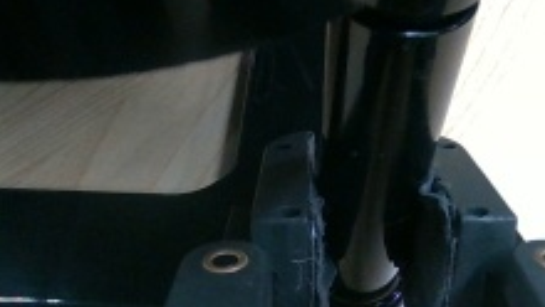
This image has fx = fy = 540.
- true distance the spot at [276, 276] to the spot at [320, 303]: 1.0 centimeters
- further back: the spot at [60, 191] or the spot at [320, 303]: the spot at [60, 191]
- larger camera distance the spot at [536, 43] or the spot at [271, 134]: the spot at [536, 43]
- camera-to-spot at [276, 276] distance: 8.0 centimeters
